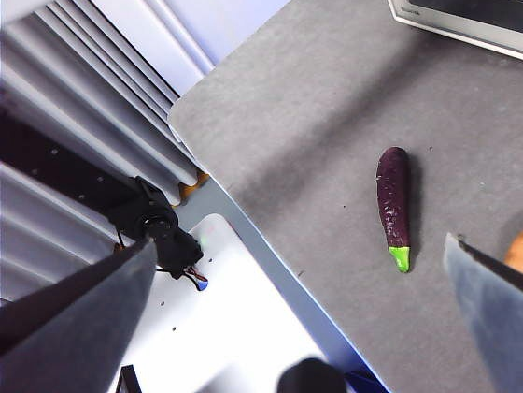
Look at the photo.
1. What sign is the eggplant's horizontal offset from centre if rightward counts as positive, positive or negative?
positive
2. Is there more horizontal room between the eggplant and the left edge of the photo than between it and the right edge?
yes
